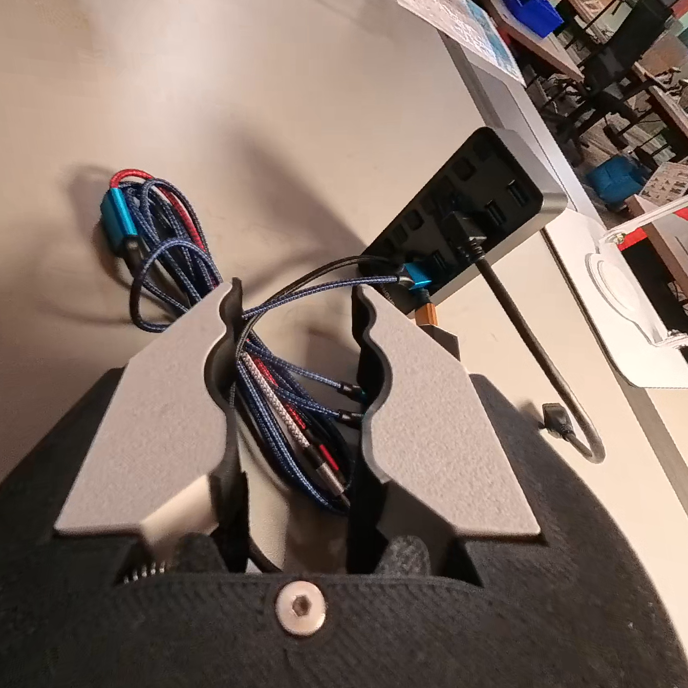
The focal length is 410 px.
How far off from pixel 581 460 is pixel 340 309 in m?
0.207

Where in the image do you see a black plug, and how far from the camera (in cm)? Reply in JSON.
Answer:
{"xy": [467, 237], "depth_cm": 19.1}

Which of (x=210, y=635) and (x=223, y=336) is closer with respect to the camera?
(x=210, y=635)

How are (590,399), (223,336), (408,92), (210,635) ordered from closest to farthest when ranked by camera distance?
(210,635), (223,336), (590,399), (408,92)

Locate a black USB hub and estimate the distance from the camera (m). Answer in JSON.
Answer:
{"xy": [491, 200], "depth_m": 0.197}

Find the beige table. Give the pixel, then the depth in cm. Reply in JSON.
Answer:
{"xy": [23, 46], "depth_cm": 18.8}

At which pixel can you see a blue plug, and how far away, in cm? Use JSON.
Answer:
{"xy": [416, 274], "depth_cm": 22.2}

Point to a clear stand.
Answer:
(640, 312)

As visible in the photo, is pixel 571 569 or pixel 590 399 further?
pixel 590 399

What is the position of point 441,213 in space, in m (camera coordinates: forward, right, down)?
(0.216, 0.048, -0.068)

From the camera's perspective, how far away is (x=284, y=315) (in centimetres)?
21.5

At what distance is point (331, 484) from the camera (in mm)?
173

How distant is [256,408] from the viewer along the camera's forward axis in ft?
0.565

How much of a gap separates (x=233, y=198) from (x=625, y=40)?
4415 millimetres

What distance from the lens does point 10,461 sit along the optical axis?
0.409ft

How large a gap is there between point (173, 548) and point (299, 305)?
0.168 meters

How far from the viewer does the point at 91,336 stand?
0.505 feet

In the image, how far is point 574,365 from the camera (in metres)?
0.369

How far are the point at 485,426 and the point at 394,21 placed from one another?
590 millimetres

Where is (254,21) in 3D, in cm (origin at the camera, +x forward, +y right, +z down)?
(32.4, -7.7, -26.8)

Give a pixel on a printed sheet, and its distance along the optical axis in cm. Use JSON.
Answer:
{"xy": [453, 19], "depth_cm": 64.2}

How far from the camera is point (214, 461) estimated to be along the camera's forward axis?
7.2 cm

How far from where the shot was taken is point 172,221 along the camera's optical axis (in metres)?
0.183
